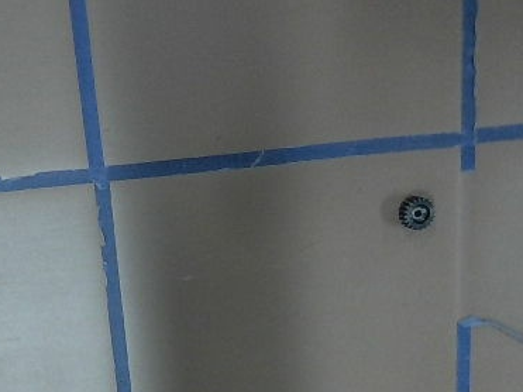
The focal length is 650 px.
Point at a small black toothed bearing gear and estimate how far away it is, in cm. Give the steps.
Position in the image: (416, 210)
Endpoints: (399, 210), (433, 215)
Apparent span = sqrt((433 - 399)^2 + (215 - 210)^2) = 34 px
Real span ≈ 2.3 cm
Depth = focal length * real span / apparent span = 650 * 2.3 / 34 = 44.0 cm
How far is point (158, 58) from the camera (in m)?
0.41
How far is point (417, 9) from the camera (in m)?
0.41
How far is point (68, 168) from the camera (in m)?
0.42
